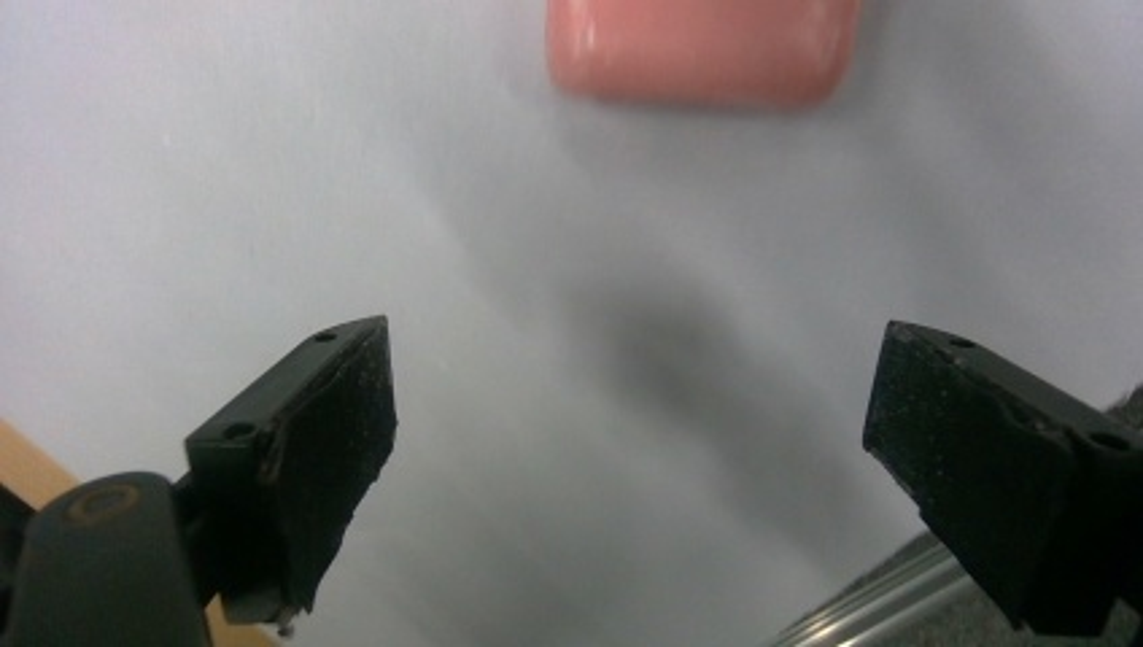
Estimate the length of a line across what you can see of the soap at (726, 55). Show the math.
Real span ≈ 5.2 cm
Edge pixels: (545, 55), (850, 55)
Span in pixels = 850 − 545 = 305 px
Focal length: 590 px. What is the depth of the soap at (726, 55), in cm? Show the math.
Distance from the camera = focal length × real span / span in pixels = 590 × 5.2 / 305 = 10.1 cm
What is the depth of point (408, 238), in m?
0.140
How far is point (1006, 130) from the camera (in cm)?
12.4
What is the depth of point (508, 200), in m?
0.135
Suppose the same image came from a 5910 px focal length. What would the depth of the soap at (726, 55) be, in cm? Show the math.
Distance from the camera = focal length × real span / span in pixels = 5910 × 5.2 / 305 = 100.8 cm
